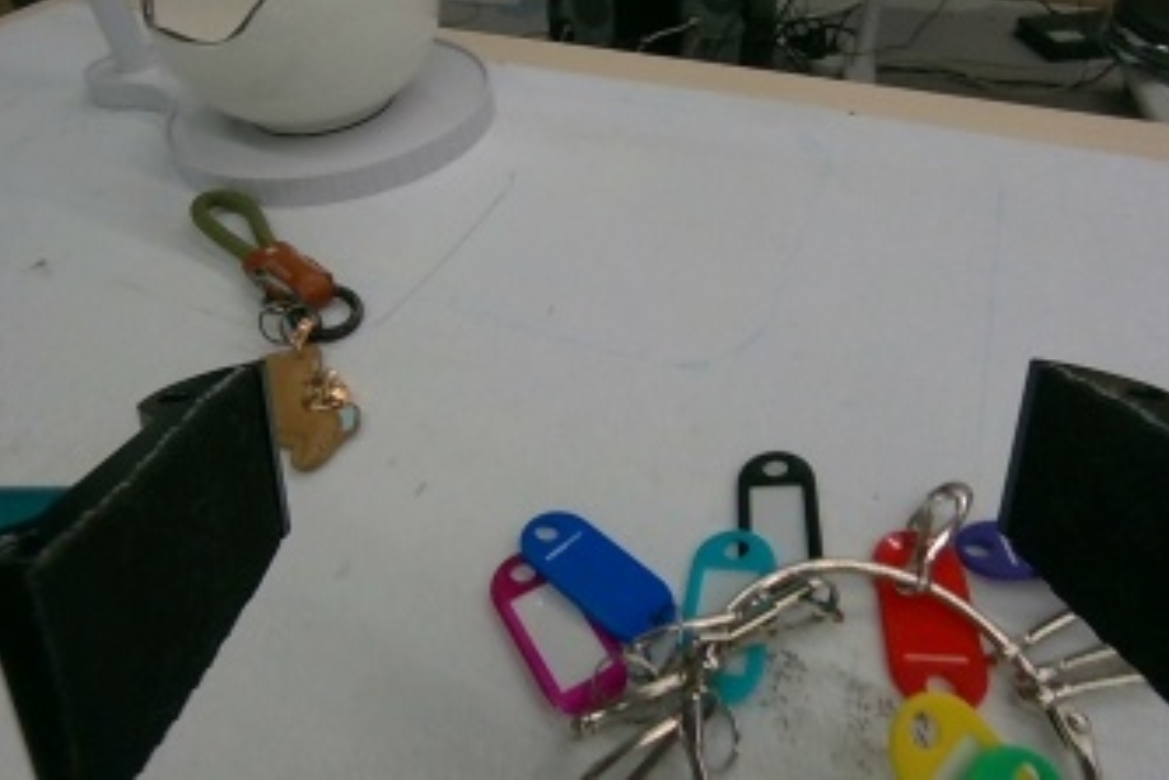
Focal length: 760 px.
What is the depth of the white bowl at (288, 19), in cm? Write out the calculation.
True span ≈ 11.9 cm
Edge pixels: (152, 36), (432, 36)
Span in the image = 432 − 152 = 280 px
Depth = focal length × true span / span in the image = 760 × 11.9 / 280 = 32.3 cm
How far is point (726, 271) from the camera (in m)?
0.292
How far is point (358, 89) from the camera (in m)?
0.343
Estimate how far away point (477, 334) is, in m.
0.276
